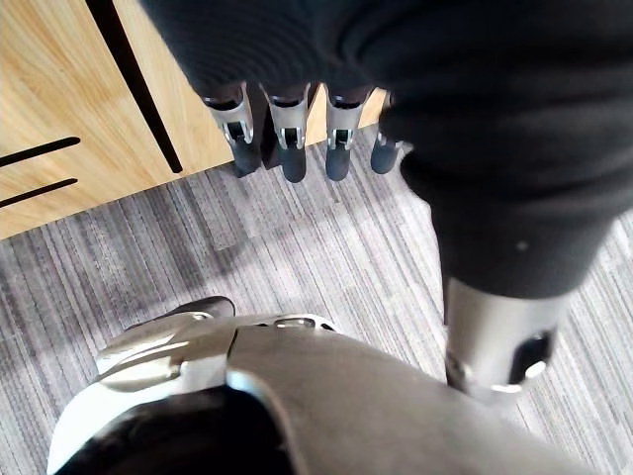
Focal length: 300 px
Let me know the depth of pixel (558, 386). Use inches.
28.3
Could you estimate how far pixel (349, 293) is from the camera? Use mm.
660
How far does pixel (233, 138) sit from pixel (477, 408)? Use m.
0.145
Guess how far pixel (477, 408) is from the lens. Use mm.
75
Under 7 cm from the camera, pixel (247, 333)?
No.
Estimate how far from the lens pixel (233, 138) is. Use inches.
5.9
